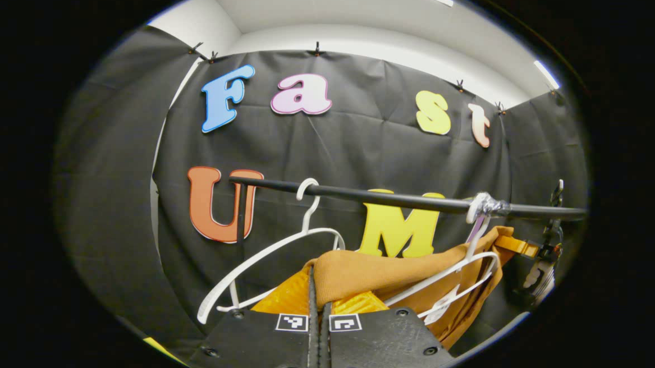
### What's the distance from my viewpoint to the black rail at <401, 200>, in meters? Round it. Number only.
0.18

